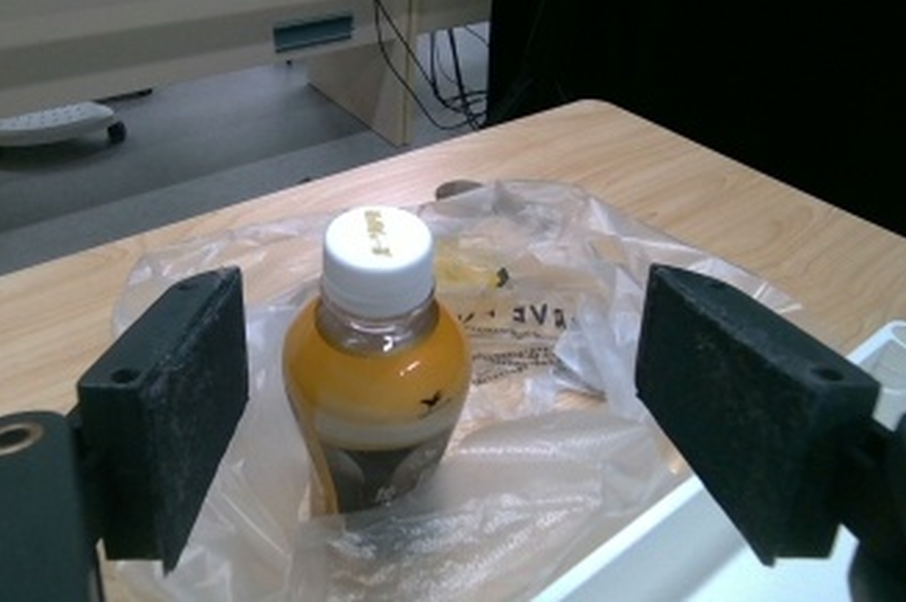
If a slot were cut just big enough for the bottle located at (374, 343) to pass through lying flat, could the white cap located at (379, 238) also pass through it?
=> Yes
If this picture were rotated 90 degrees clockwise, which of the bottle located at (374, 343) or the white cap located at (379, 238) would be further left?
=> The bottle
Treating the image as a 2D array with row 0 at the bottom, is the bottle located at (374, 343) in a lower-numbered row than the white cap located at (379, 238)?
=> Yes
